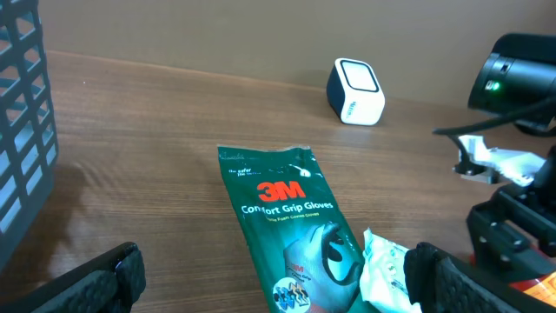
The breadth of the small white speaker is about 10.9 cm.
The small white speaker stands 8.5 cm high.
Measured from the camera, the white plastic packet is 24.7 cm away.
